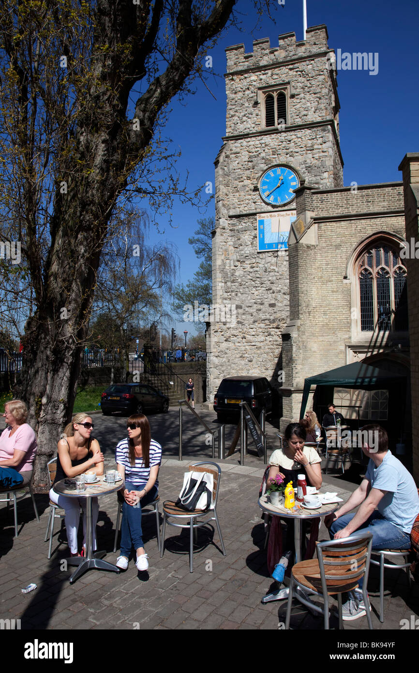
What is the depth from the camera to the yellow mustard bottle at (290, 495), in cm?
410.5
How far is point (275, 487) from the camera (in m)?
4.207
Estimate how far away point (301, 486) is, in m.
4.266
